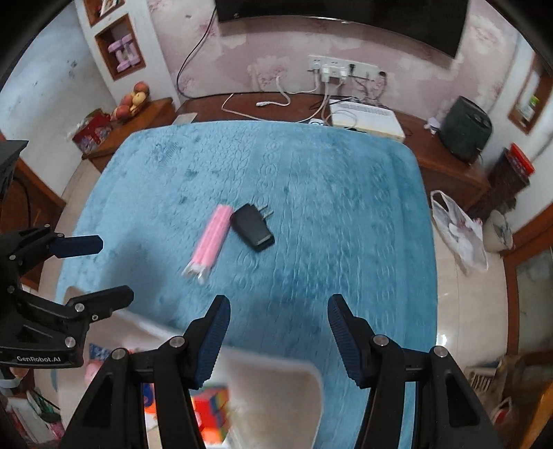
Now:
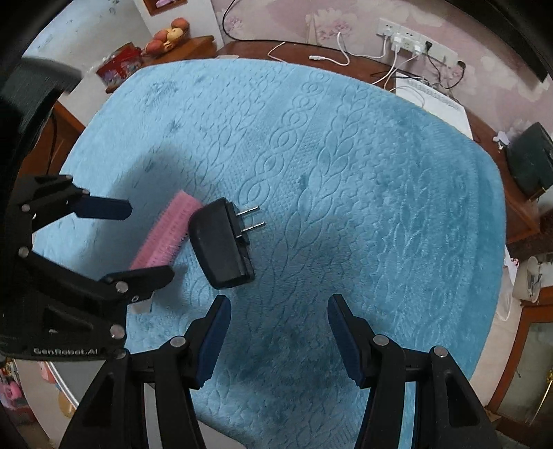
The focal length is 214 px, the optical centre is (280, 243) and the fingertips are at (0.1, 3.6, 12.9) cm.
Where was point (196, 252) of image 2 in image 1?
[239, 233]
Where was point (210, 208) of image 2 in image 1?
[242, 209]
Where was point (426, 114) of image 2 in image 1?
[349, 132]
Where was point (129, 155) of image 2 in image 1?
[160, 195]
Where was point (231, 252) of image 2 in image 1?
[261, 226]
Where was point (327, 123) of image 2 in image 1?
[290, 155]
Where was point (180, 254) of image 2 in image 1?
[225, 241]
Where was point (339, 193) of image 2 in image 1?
[307, 190]
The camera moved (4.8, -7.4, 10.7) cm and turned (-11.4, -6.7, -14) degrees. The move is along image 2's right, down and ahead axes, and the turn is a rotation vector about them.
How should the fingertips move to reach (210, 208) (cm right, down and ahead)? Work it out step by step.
Same point in image 1: (242, 209)
Lens distortion: small
With the camera's turn undone = (242, 209) rotated by (11.4, 6.7, 14) degrees = (281, 159)
Parallax in x = 281 - 210 = 71 px
Pixels from centre = 281 - 280 = 1 px
Depth = (focal length * move right - pixels from centre * move ahead) / parallax = (214 * 4.8 - 1 * 10.7) / 71 = (1027.2 - 10.7) / 71 = 1016.5 / 71 = 14.3 cm
Right of the camera: about -4.9 cm
Down from the camera: about -2.5 cm
From the fingertips = (right, down, depth) - fingertips = (-4.9, -2.5, 14.3) - (0.1, 3.6, 12.9) = (-5.0, -6.1, 1.4) cm
Would the fingertips close on that exact spot? no
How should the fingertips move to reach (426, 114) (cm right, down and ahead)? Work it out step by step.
Same point in image 1: (349, 132)
Lens distortion: too large to triangulate
Depth: about 16.6 cm
Right of the camera: about 16.7 cm
Down from the camera: about -14.8 cm
From the fingertips = (right, down, depth) - fingertips = (16.7, -14.8, 16.6) - (0.1, 3.6, 12.9) = (16.6, -18.4, 3.7) cm
Would the fingertips close on that exact spot? no
